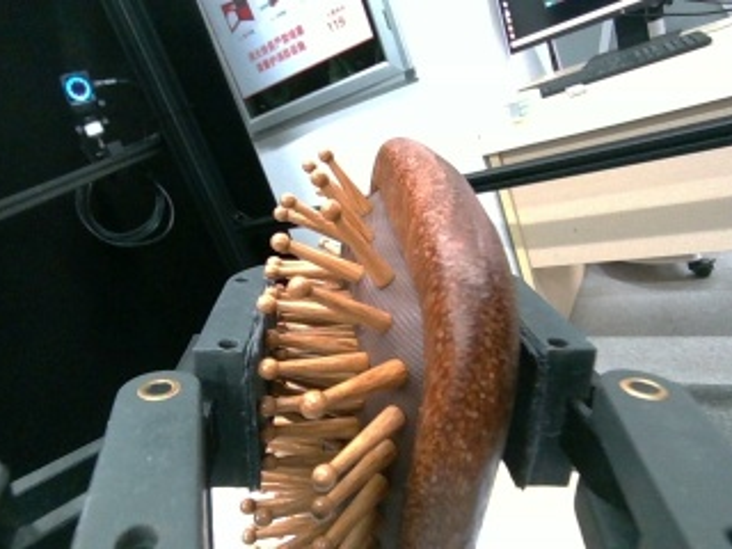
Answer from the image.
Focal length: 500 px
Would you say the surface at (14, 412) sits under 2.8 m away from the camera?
yes

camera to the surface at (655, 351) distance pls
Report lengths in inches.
57.3

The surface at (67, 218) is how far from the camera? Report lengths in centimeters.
124.8

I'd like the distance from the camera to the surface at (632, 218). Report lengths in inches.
49.6

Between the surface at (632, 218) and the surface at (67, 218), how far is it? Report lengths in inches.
56.4

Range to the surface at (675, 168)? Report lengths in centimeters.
115.6

